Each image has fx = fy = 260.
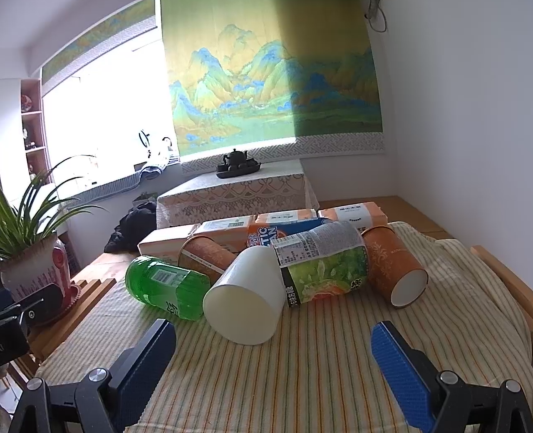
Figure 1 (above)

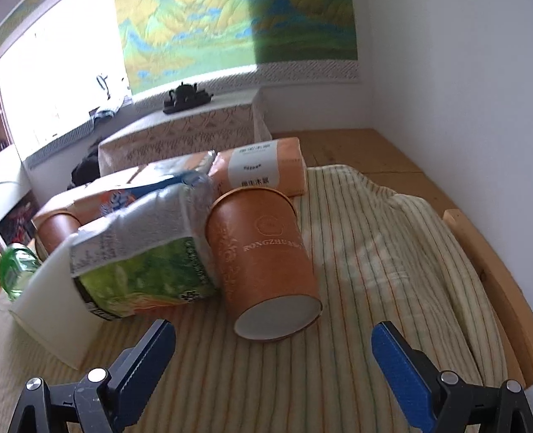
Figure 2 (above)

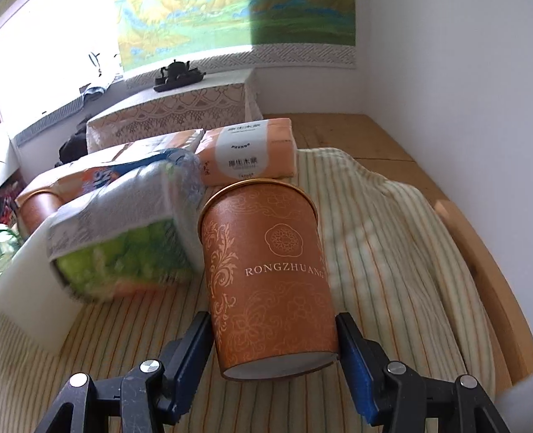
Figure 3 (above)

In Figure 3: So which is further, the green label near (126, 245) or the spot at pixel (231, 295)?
green label near (126, 245)
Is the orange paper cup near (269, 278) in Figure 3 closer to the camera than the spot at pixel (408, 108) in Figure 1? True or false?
true
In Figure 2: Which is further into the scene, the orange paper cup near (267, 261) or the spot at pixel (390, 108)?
spot at pixel (390, 108)
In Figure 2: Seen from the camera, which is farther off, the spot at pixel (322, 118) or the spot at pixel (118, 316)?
spot at pixel (322, 118)
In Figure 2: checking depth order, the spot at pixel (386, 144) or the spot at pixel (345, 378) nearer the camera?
spot at pixel (345, 378)
